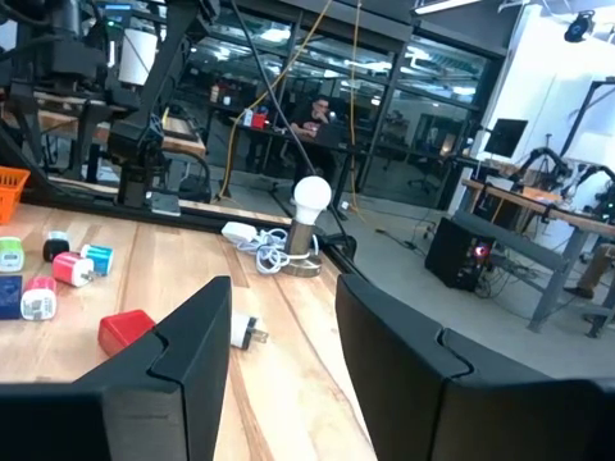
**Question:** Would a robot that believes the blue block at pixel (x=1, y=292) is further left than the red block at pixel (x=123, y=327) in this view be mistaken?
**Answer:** no

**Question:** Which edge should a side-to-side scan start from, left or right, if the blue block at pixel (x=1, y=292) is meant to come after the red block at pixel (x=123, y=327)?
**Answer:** right

